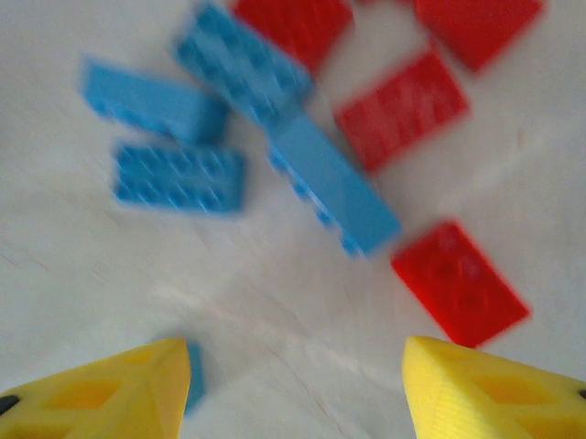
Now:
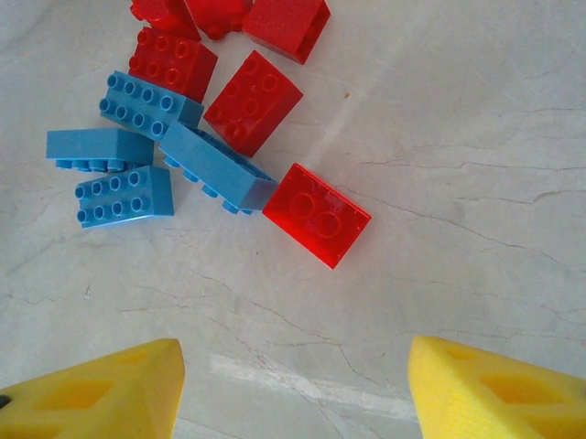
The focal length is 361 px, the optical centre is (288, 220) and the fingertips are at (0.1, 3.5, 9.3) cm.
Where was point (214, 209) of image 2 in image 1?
[303, 223]
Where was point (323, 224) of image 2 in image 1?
[465, 300]
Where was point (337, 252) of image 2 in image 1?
[475, 337]
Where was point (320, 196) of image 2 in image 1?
[471, 266]
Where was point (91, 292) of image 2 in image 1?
[103, 272]
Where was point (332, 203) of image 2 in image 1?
[483, 279]
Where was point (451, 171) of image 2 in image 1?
out of view
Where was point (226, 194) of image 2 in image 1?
[351, 230]
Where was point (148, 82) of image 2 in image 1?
[261, 39]
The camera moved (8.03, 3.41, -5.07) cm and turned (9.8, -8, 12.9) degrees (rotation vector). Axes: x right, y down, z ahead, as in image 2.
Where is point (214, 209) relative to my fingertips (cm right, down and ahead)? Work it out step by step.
Same point in image 1: (303, 223)
Lens distortion: small
With the camera's turn undone = (303, 223) rotated by (-9.8, 8, -12.9) degrees = (362, 276)
Disparity in x = 362 − 214 = 148 px
Pixels from centre = 362 − 288 = 74 px
Depth = (focal length × move right − pixels from centre × move ahead) ÷ disparity = (361 × 8.03 − 74 × (-5.07)) ÷ 148 = (2898.83 − (-375.18)) ÷ 148 = 3274.01 ÷ 148 = 22.1 cm
Right of the camera = (x − centre x) × depth ÷ focal length = (214 − 288) × 22.1 ÷ 361 = -4.5 cm
Down from the camera = (y − centre y) × depth ÷ focal length = (209 − 220) × 22.1 ÷ 361 = -0.7 cm
Offset = (right, down, depth) − fingertips = (-4.5, -0.7, 22.1) − (0.1, 3.5, 9.3) = (-4.6, -4.2, 12.8) cm
Between the fingers? no
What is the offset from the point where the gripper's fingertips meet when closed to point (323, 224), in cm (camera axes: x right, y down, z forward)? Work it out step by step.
Same point in image 1: (465, 300)
Lens distortion: small
With the camera's turn undone = (465, 300) rotated by (-9.8, 8, -12.9) degrees = (566, 323)
Disparity in x = 566 − 323 = 243 px
Pixels from centre = 566 − 288 = 278 px
Depth = (focal length × move right − pixels from centre × move ahead) ÷ disparity = (361 × 8.03 − 278 × (-5.07)) ÷ 243 = (2898.83 − (-1409.46)) ÷ 243 = 4308.29 ÷ 243 = 17.7 cm
Right of the camera = (x − centre x) × depth ÷ focal length = (323 − 288) × 17.7 ÷ 361 = 1.7 cm
Down from the camera = (y − centre y) × depth ÷ focal length = (224 − 220) × 17.7 ÷ 361 = 0.2 cm
Offset = (right, down, depth) − fingertips = (1.7, 0.2, 17.7) − (0.1, 3.5, 9.3) = (1.6, -3.3, 8.4) cm
Between the fingers? no
